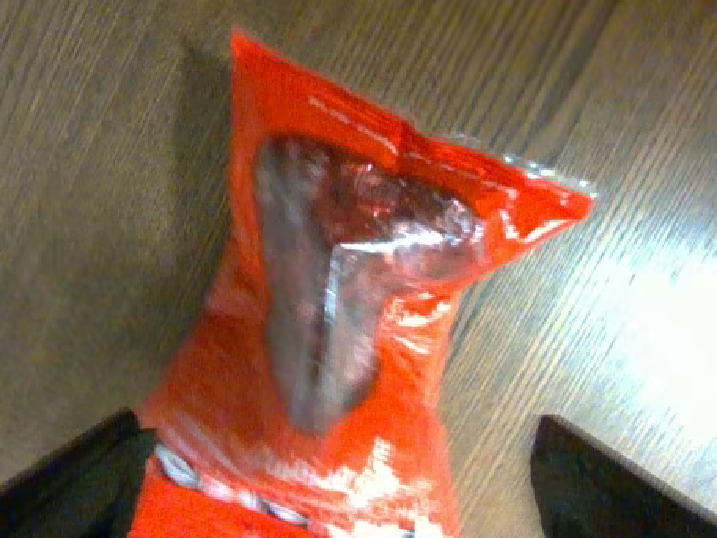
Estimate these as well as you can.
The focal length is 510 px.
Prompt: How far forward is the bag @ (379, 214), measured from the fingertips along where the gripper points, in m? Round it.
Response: 0.06m in the pointing direction.

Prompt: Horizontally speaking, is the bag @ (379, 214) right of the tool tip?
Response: Yes.

